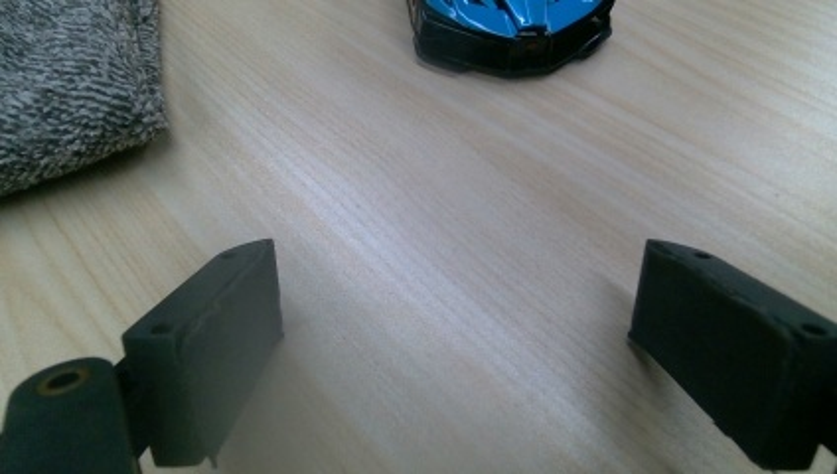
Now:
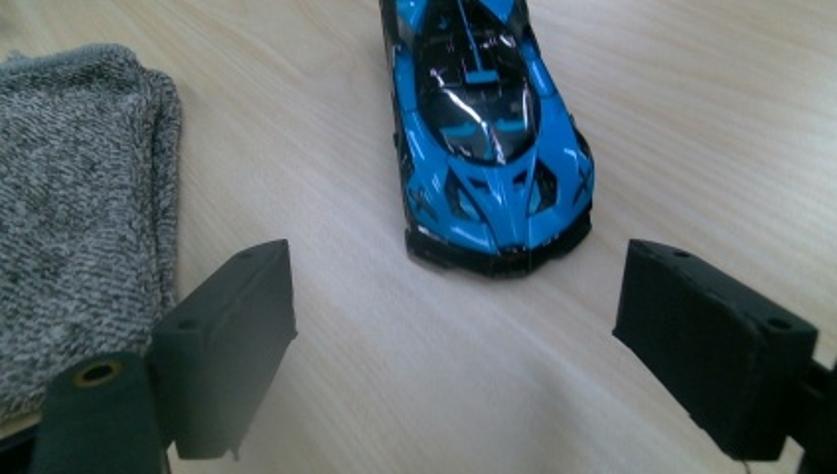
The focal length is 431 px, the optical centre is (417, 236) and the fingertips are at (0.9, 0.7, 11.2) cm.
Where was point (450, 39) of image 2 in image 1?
out of view
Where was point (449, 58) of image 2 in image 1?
out of view
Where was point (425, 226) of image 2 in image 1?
[438, 9]
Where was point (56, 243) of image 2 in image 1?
[19, 31]
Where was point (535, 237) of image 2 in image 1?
[557, 22]
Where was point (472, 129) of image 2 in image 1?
out of view
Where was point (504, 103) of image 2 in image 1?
out of view
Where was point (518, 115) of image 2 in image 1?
out of view
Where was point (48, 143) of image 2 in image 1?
out of view
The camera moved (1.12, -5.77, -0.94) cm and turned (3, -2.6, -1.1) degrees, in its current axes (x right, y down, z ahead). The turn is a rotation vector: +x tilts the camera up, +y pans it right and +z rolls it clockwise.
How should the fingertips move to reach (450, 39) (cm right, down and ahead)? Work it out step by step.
Same point in image 1: out of view, so can't triangulate
Estimated depth ≈ 17.5 cm
Right of the camera = (x − centre x) × depth ÷ focal length = (450 − 417) × 17.5 ÷ 431 = 1.3 cm
Down from the camera = (y − centre y) × depth ÷ focal length = (39 − 236) × 17.5 ÷ 431 = -8.0 cm
Offset = (right, down, depth) − fingertips = (1.3, -8.0, 17.5) − (0.9, 0.7, 11.2) = (0.4, -8.7, 6.3) cm
If I closed now, would that point be between the fingertips? no
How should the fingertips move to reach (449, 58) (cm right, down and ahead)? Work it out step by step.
Same point in image 1: out of view, so can't triangulate
Estimated depth ≈ 17.2 cm
Right of the camera = (x − centre x) × depth ÷ focal length = (449 − 417) × 17.2 ÷ 431 = 1.3 cm
Down from the camera = (y − centre y) × depth ÷ focal length = (58 − 236) × 17.2 ÷ 431 = -7.1 cm
Offset = (right, down, depth) − fingertips = (1.3, -7.1, 17.2) − (0.9, 0.7, 11.2) = (0.4, -7.8, 6.0) cm
If I closed now, would that point be between the fingertips? no
